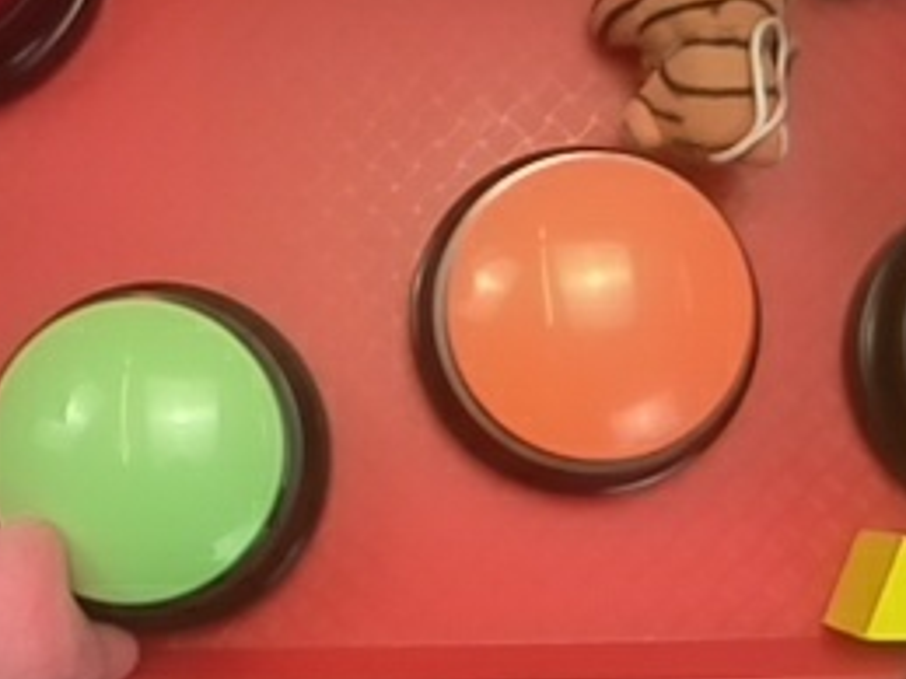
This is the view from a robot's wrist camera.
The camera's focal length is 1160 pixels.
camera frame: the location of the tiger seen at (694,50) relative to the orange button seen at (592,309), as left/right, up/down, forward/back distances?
25mm to the right / 62mm up / 6mm forward
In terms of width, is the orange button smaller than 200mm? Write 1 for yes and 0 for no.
1
